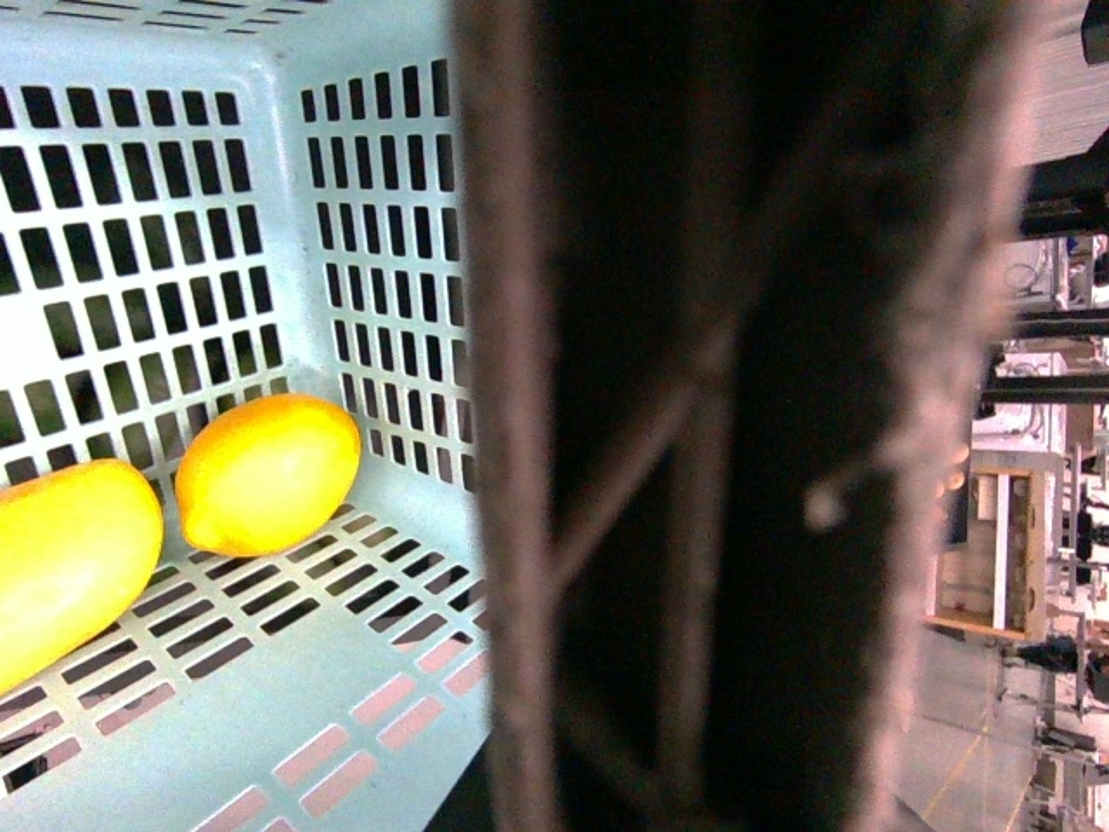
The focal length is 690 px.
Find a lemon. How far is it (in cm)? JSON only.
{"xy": [269, 470], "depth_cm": 28.6}
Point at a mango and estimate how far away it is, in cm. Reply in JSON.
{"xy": [59, 562], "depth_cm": 23.7}
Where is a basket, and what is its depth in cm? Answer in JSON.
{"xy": [331, 694], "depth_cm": 25.6}
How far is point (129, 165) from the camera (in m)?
0.263
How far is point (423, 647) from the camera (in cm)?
27.3
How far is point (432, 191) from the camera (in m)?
0.264
